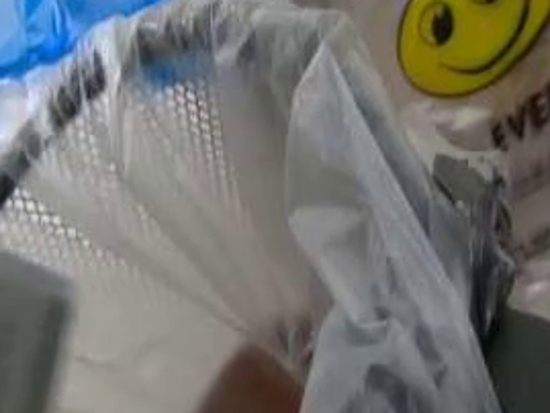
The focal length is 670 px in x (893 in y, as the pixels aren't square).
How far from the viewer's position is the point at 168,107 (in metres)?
0.190

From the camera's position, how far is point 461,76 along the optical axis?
0.387 metres

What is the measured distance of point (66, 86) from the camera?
0.201 meters

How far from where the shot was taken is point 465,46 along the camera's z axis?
379mm

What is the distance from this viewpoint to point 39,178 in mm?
209

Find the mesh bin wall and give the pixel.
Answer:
(109, 95)

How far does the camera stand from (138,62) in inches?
7.45
